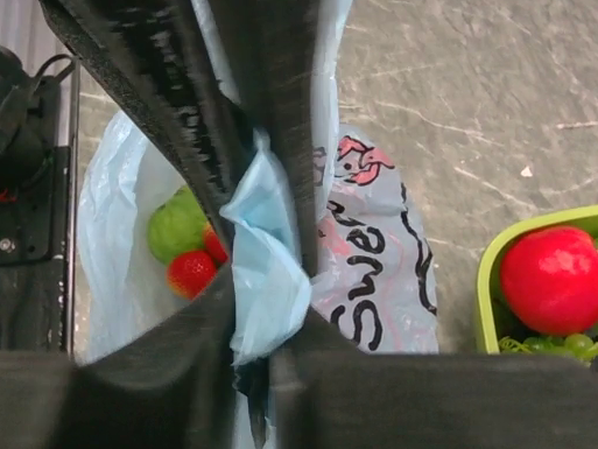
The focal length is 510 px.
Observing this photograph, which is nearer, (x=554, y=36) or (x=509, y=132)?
(x=509, y=132)

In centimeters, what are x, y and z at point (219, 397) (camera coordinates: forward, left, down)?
(9.5, 1.5, 3.2)

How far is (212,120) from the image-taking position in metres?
0.08

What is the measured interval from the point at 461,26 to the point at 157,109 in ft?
1.85

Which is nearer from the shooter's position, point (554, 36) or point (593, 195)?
point (593, 195)

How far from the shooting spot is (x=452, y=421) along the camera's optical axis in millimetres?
32

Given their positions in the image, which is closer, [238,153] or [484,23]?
[238,153]

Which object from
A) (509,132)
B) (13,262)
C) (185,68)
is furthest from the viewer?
(509,132)

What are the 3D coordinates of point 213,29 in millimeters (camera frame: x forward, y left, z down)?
(77, 13, -30)

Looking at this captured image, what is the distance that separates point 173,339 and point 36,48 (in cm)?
55.1

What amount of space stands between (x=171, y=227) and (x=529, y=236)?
10.57 inches

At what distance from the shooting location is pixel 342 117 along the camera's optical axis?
51.2cm

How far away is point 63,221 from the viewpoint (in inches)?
17.80

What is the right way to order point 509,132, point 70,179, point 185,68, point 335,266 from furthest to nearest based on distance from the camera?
point 509,132, point 70,179, point 335,266, point 185,68

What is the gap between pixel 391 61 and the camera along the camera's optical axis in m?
0.54

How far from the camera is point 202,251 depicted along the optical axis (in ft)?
1.26

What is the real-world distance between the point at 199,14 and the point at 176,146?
21 millimetres

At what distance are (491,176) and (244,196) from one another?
17.91 inches

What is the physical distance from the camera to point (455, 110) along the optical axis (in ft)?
1.71

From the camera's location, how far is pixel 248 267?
9.1 cm

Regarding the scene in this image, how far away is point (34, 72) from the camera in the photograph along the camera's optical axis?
20.24 inches

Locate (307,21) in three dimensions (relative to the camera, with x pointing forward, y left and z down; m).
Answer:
(0.074, -0.001, -0.030)

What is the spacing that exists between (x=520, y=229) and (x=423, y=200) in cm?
10.9
